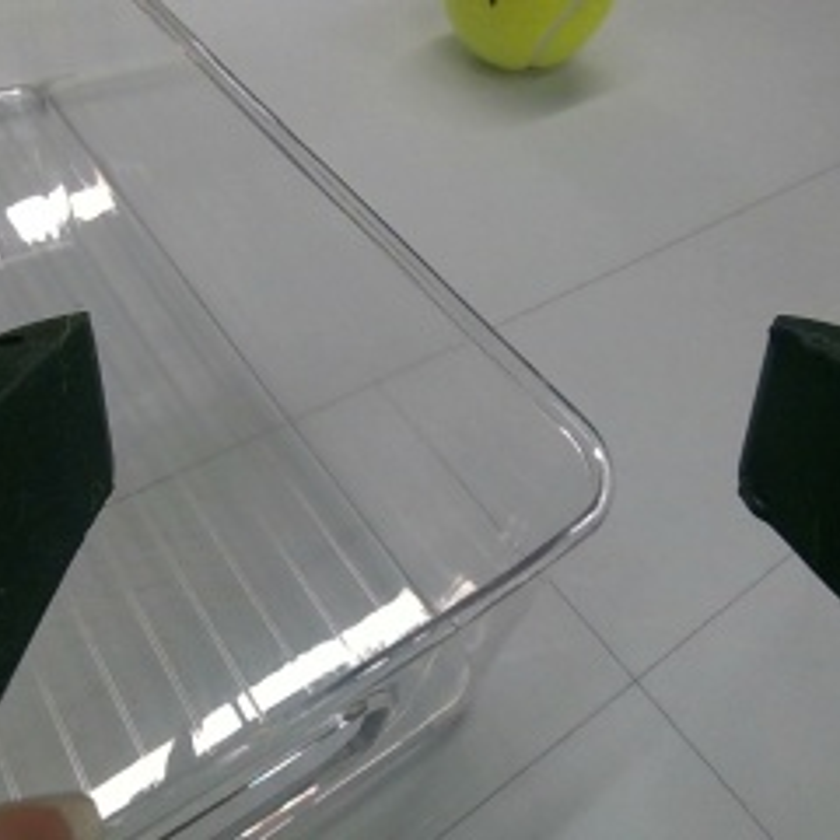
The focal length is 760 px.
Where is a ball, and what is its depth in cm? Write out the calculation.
Position in the image: (519, 33)
Endpoints: (460, 35), (589, 35)
Apparent size = 589 - 460 = 129 px
Actual size: about 4.7 cm
Depth = focal length * actual size / apparent size = 760 * 4.7 / 129 = 27.7 cm
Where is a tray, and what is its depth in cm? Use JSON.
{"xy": [365, 474], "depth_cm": 16.4}
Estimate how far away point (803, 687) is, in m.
0.146
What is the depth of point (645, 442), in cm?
18.0
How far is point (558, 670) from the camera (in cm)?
14.2
